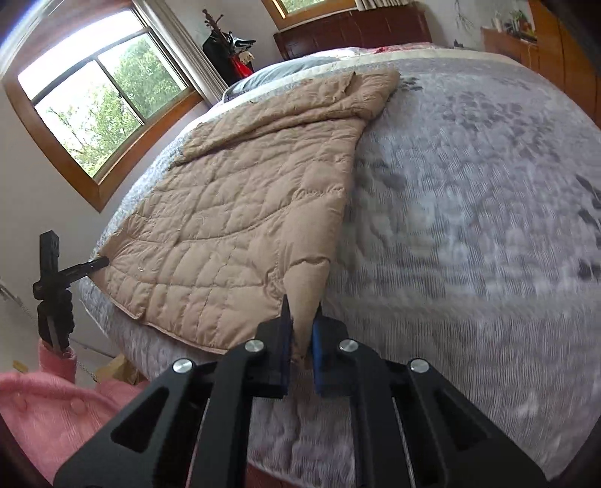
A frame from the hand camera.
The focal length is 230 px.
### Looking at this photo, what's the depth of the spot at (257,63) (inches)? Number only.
85.3

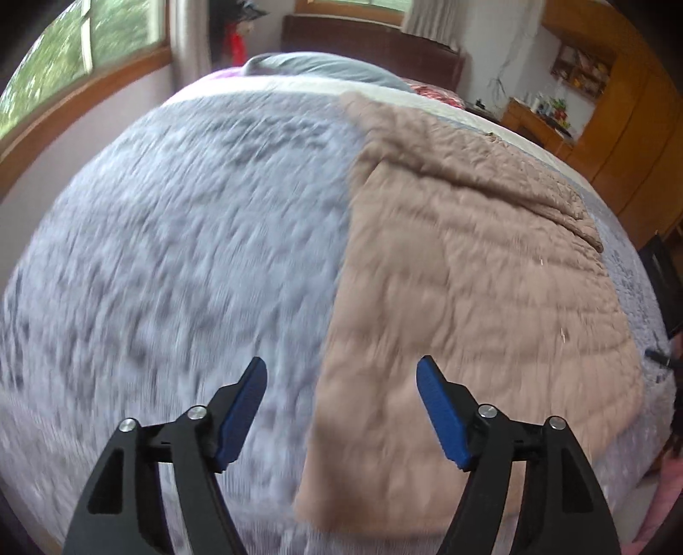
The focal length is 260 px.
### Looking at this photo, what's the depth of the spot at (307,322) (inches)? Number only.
7.1

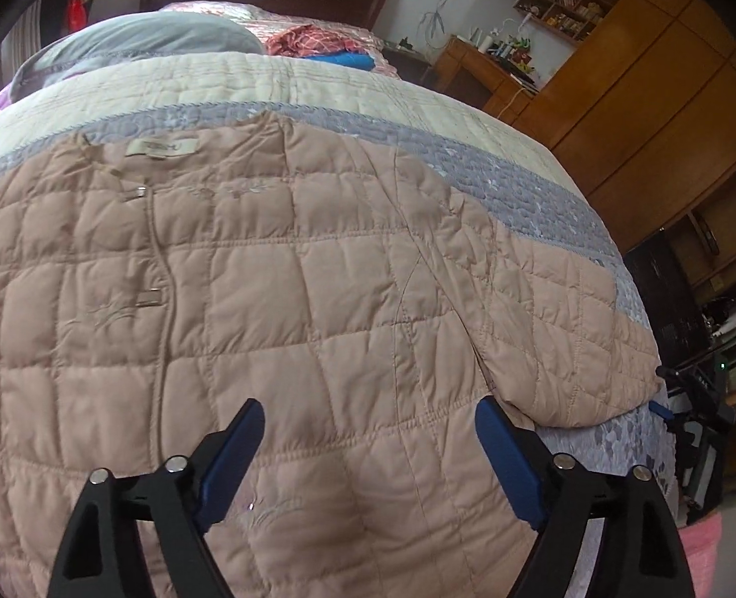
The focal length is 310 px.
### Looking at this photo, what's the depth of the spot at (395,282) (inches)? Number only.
7.8

